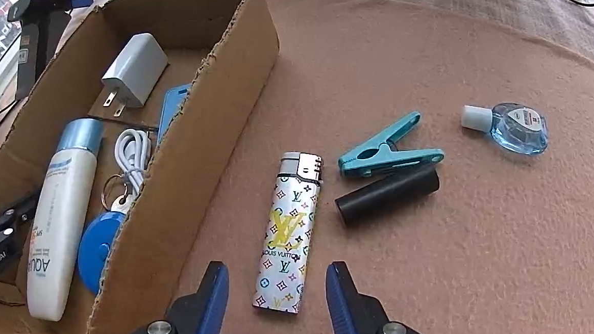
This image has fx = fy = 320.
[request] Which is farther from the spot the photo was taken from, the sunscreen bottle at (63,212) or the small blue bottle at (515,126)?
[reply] The sunscreen bottle is farther.
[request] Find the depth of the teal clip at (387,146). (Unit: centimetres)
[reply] Roughly 15.2 cm from the viewpoint.
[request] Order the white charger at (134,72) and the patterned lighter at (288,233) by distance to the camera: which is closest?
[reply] The patterned lighter sits closer.
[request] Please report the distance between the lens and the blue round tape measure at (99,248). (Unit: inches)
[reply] Somewhere near 6.1 in.
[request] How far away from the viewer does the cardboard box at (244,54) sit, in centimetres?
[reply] Roughly 15.7 cm from the viewpoint.
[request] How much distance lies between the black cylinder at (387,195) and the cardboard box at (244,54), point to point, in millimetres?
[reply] Somewhere around 102 mm.
